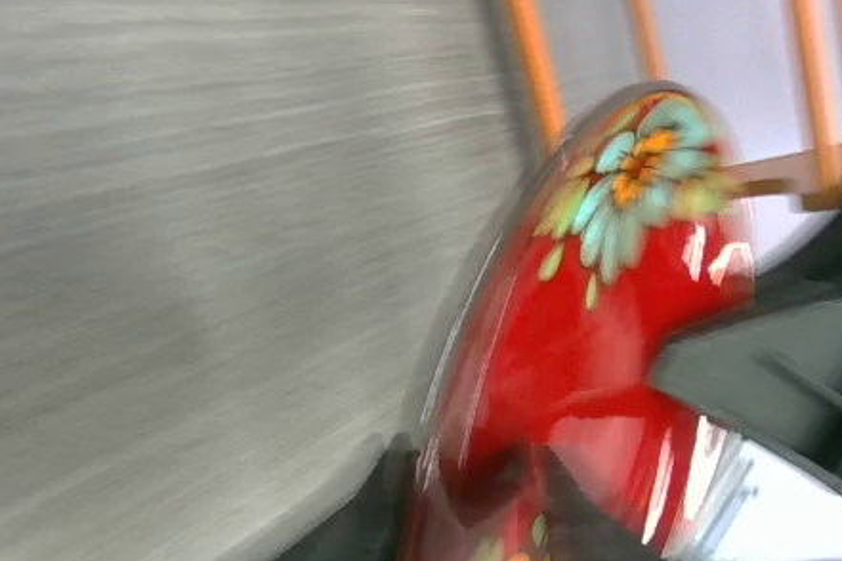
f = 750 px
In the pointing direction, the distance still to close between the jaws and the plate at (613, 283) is 45 millimetres.
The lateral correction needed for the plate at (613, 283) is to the right.
